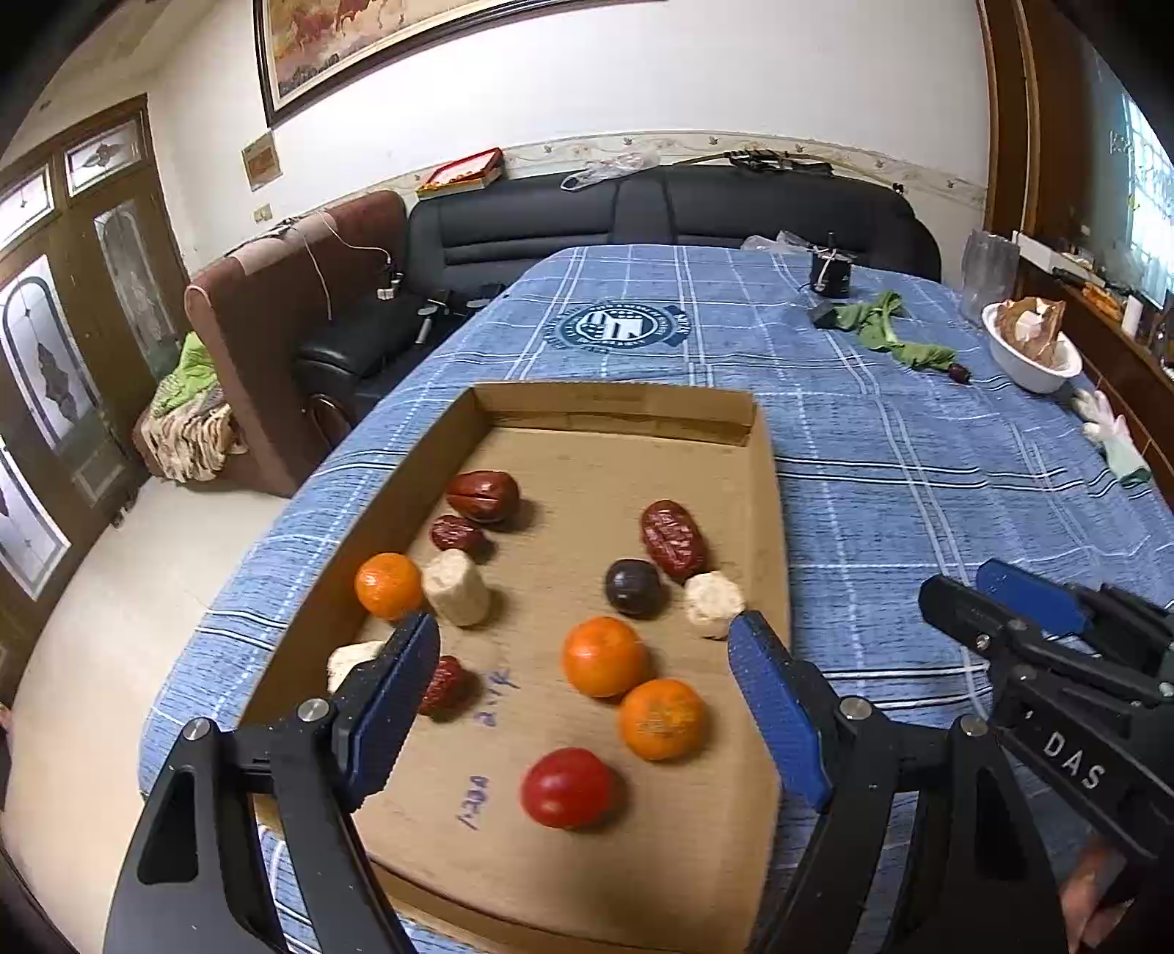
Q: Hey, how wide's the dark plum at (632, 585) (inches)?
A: 1.2 inches.
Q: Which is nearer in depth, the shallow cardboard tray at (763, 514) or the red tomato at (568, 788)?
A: The red tomato.
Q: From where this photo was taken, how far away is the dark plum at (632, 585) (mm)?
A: 196 millimetres.
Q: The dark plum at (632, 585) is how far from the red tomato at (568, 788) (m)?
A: 0.094 metres.
